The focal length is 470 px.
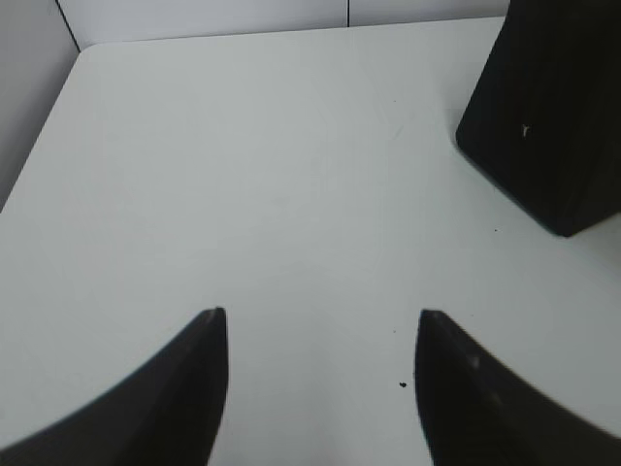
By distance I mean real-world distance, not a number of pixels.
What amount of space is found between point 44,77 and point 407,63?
0.44 metres

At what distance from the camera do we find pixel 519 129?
39.0 centimetres

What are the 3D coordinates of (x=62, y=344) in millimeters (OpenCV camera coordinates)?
(-183, 91, 350)

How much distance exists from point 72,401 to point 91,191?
21.0 cm

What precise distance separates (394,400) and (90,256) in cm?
27.2

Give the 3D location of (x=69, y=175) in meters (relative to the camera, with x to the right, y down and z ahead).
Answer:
(-0.243, -0.044, 0.477)

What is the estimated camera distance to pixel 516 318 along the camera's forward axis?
13.82 inches

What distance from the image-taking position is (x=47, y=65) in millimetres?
587

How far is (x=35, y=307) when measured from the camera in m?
0.37

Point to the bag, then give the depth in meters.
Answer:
(548,108), 0.356 meters

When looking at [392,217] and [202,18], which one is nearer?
[392,217]

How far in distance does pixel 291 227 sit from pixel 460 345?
12.85 inches

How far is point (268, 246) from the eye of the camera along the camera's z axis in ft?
1.33

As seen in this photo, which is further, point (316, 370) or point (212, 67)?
point (212, 67)

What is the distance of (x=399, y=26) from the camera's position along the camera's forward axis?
66.7cm

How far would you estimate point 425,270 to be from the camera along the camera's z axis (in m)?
0.38

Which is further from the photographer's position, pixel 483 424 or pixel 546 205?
pixel 546 205

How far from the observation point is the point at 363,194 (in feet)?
1.46
